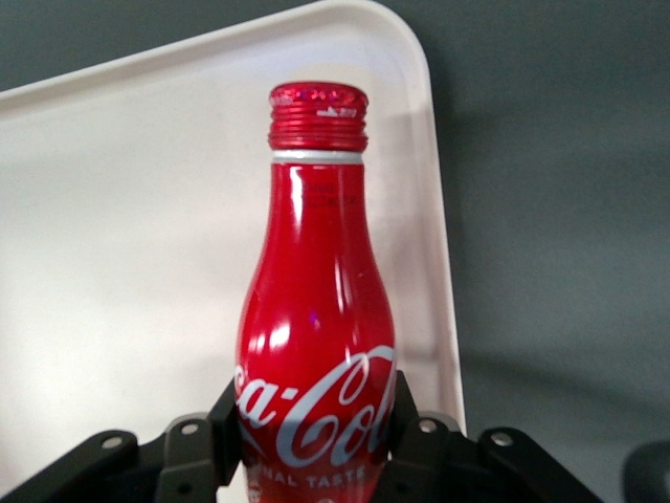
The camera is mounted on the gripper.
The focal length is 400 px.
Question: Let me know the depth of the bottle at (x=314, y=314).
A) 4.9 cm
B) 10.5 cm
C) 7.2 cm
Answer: B

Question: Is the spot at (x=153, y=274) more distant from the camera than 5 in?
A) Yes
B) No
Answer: A

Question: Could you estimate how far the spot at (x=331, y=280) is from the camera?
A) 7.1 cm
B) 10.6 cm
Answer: B

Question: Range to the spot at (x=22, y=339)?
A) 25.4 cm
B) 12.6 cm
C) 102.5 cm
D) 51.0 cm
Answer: A

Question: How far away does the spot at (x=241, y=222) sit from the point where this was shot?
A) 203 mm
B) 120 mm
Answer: A

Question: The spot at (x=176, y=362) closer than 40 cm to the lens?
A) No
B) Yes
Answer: B

